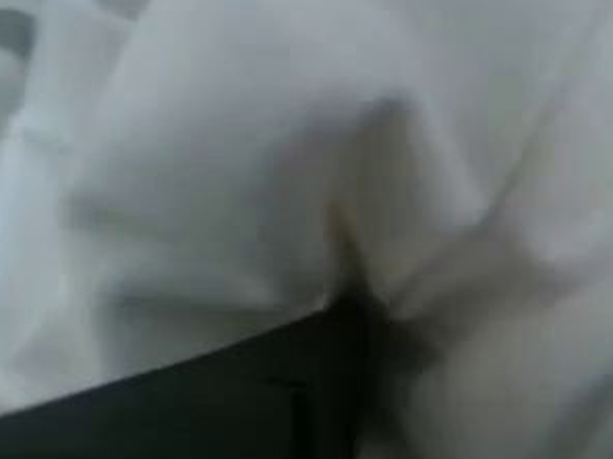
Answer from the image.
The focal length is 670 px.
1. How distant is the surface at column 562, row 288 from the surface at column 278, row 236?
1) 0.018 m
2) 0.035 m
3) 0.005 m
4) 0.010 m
2
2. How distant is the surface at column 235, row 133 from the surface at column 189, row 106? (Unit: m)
0.006 m.
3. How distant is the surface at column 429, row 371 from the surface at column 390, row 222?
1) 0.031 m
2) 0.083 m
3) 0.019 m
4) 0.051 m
3
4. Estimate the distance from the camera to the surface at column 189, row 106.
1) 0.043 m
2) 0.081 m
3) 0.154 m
2
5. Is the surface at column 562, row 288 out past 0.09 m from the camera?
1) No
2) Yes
1
